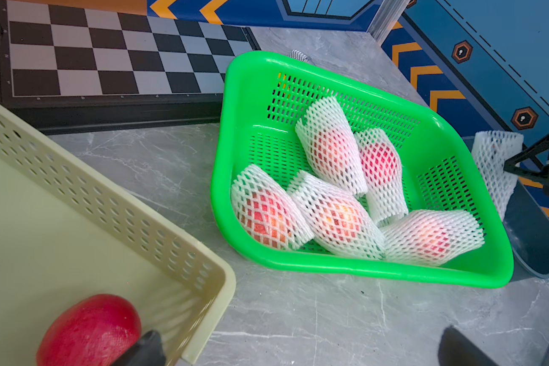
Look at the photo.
Camera distance of the chessboard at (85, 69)?

31.5 cm

Tell me the sideways distance I'd have to cover to line up with the chessboard.

left 24.2 cm

How much approach distance remains between the fingertips and the green basket at (274, 85)?

33.8 cm

Find the gripper-frame vertical offset from the pointing axis to the chessboard.

up 5.2 cm

To aim at the green basket at (274, 85), where should the TCP go, across and up or down?

left 3.9 cm, then up 2.5 cm

The small red apple at (96, 328) within 12 cm of the fingers' ends?

no

